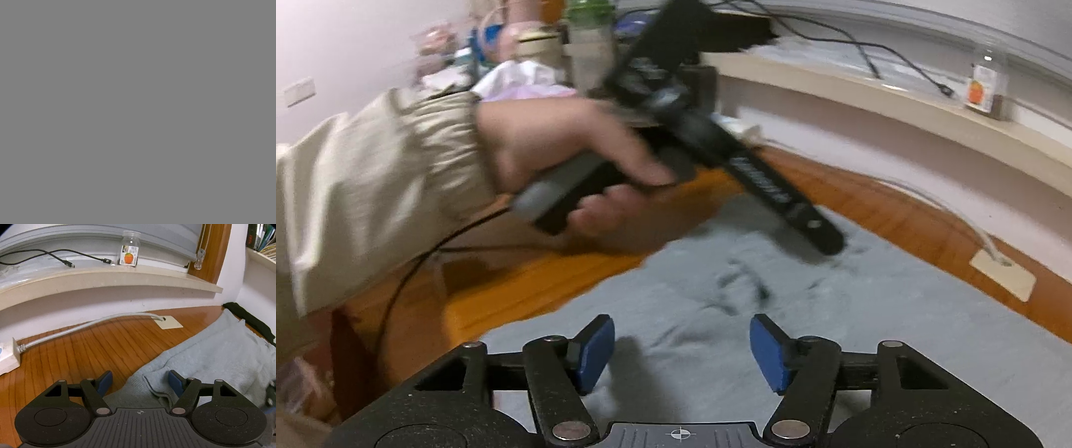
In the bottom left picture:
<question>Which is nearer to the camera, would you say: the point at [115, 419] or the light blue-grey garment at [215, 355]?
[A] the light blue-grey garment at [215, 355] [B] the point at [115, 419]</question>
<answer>[B] the point at [115, 419]</answer>
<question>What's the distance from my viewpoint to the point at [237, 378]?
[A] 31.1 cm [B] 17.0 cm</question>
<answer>[B] 17.0 cm</answer>
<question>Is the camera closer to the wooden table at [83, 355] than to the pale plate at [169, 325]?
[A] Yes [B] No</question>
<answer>[A] Yes</answer>
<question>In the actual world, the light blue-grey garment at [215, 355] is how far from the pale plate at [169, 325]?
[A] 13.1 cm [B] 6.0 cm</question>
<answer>[A] 13.1 cm</answer>
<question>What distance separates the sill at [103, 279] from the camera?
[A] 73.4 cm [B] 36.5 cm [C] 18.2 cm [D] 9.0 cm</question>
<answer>[C] 18.2 cm</answer>
